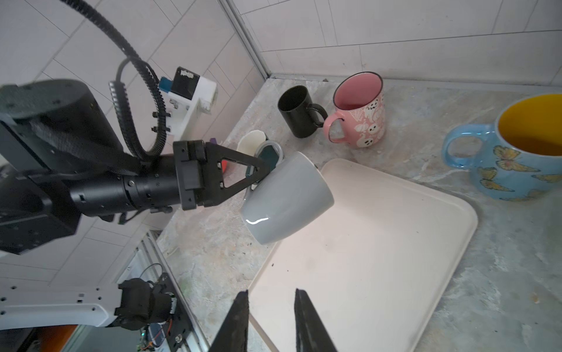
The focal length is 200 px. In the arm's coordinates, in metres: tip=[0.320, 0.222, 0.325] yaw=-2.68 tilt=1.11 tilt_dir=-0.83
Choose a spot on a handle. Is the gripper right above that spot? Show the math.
Handle: pixel (479, 131)
Spot straight below the gripper: (365, 317)
Gap right in the image ≈ 0.202 m
Gap up in the image ≈ 0.195 m
Image right, in the arm's axes = (cos(yaw), sin(yaw)) = (cos(-2.68), sin(-2.68)) = (-0.895, -0.445)
Image up, in the arm's axes = (-sin(yaw), cos(yaw)) = (0.445, -0.895)
Move = gap right * image right + gap up * image up = 0.202 * (-0.895, -0.445) + 0.195 * (0.445, -0.895) = (-0.094, -0.264) m
Goal = tip + move = (0.320, 0.222) + (-0.094, -0.264) = (0.226, -0.042) m
Distance to move = sqrt((-0.094)^2 + (-0.264)^2) = 0.280 m
Lined up (within 0.02 m)? 0.280 >= 0.02, so no
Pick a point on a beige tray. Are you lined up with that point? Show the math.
Beige tray: pixel (373, 258)
Spot straight below the gripper: (365, 317)
Gap right in the image ≈ 0.033 m
Gap up in the image ≈ 0.083 m
Image right, in the arm's axes = (cos(yaw), sin(yaw)) = (cos(-2.68), sin(-2.68)) = (-0.895, -0.445)
Image up, in the arm's axes = (-sin(yaw), cos(yaw)) = (0.445, -0.895)
Move = gap right * image right + gap up * image up = 0.033 * (-0.895, -0.445) + 0.083 * (0.445, -0.895) = (0.007, -0.089) m
Goal = tip + move = (0.320, 0.222) + (0.007, -0.089) = (0.327, 0.133) m
Distance to move = sqrt(0.007^2 + (-0.089)^2) = 0.089 m
Lined up (within 0.02 m)? 0.089 >= 0.02, so no
